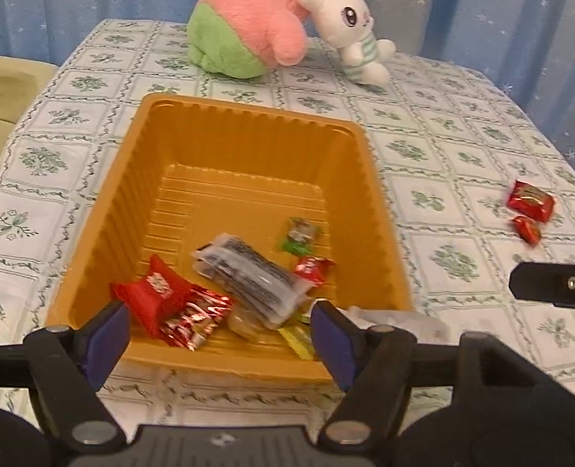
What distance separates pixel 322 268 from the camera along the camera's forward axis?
1.124 feet

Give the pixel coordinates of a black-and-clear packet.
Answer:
(252,281)

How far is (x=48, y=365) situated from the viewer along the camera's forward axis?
0.253 feet

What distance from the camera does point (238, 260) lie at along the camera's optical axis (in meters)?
0.318

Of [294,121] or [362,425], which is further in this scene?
[294,121]

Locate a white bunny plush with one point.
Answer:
[350, 22]

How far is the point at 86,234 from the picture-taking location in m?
0.253

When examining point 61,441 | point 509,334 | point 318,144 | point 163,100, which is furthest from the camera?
point 318,144

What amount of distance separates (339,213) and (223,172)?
0.124 metres

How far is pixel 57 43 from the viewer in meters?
0.971

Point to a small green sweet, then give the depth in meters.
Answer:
(301,237), 0.363 meters

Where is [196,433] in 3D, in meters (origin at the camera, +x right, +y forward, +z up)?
(-0.013, 0.061, -0.031)

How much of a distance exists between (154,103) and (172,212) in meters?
0.104

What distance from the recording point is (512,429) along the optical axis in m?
0.060

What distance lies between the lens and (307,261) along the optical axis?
1.100 ft

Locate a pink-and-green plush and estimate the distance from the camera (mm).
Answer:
(252, 28), 503 mm

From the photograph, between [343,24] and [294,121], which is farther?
[343,24]

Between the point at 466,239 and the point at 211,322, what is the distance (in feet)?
0.923

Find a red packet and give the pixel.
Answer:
[156, 295]

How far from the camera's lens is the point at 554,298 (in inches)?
6.82

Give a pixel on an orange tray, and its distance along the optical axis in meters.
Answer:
(176, 162), 0.415 meters

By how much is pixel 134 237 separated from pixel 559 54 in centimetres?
101.0

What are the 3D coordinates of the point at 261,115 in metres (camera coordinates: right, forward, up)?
(-0.023, 0.398, 0.111)
